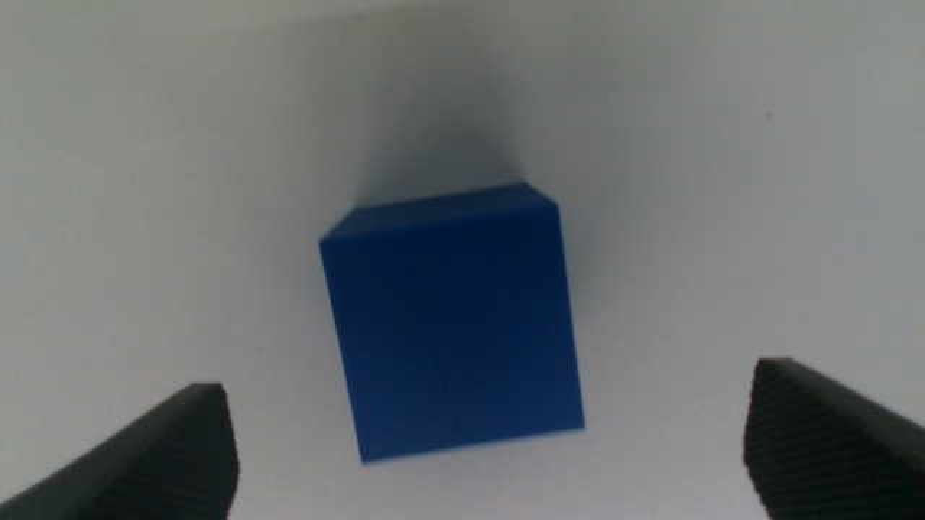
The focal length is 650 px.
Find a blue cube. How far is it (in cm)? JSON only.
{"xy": [455, 332], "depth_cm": 13.7}
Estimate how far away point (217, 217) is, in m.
0.180
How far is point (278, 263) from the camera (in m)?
0.183
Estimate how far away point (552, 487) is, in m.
0.202
